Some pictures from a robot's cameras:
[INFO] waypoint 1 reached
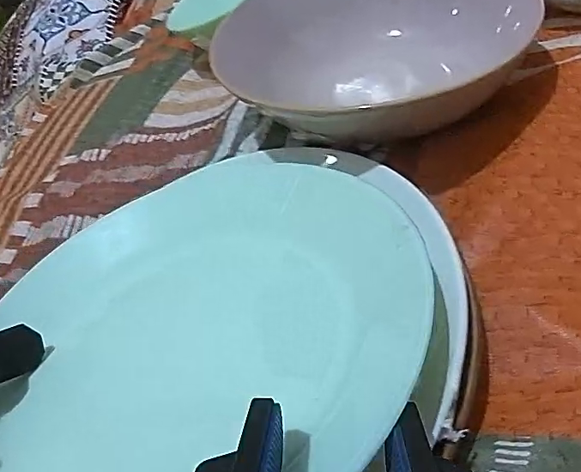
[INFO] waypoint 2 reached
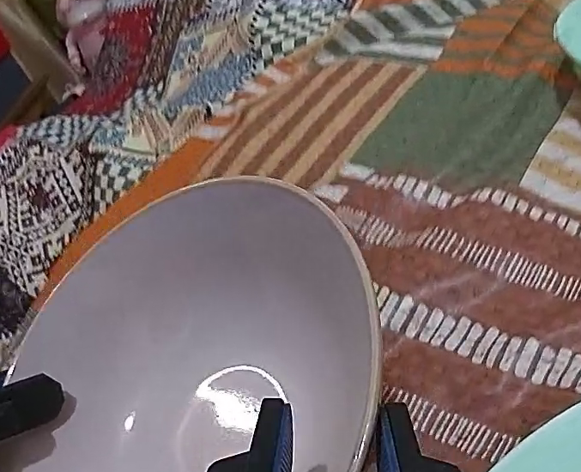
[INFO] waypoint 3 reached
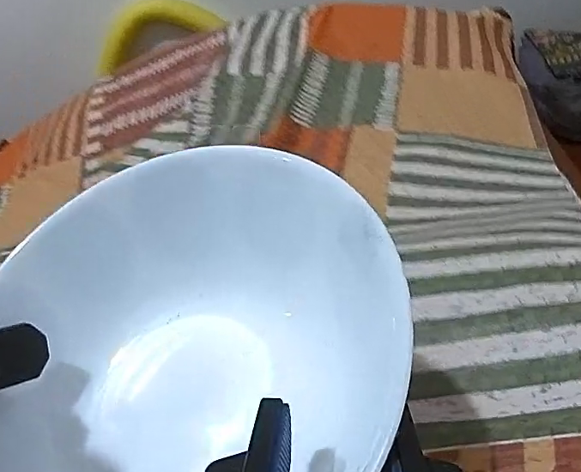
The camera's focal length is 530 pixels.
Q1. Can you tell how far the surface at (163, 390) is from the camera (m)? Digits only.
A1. 0.17

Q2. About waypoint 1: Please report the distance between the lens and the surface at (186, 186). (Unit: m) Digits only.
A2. 0.23

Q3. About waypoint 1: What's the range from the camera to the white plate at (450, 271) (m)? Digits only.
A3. 0.15

